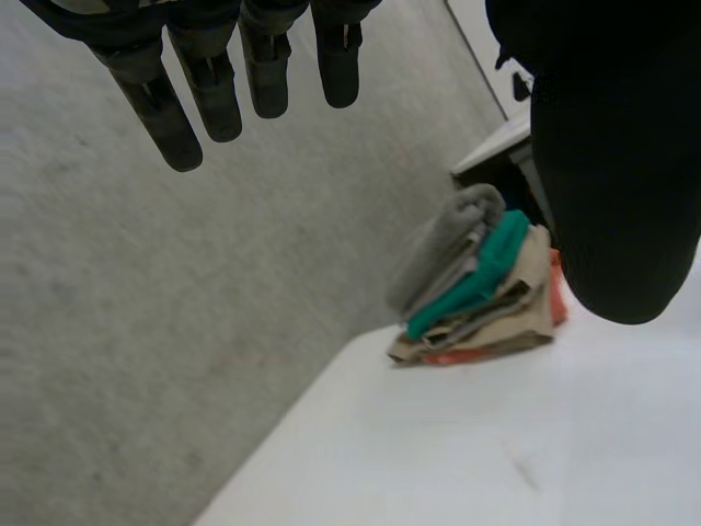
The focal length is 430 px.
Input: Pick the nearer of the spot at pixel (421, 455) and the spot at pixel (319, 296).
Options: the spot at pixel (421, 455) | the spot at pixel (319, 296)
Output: the spot at pixel (421, 455)
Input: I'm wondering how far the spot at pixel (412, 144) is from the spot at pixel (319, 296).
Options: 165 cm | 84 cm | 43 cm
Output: 84 cm
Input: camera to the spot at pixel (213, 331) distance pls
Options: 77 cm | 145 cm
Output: 77 cm
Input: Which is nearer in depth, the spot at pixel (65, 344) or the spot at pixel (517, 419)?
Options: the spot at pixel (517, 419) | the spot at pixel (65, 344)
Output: the spot at pixel (517, 419)
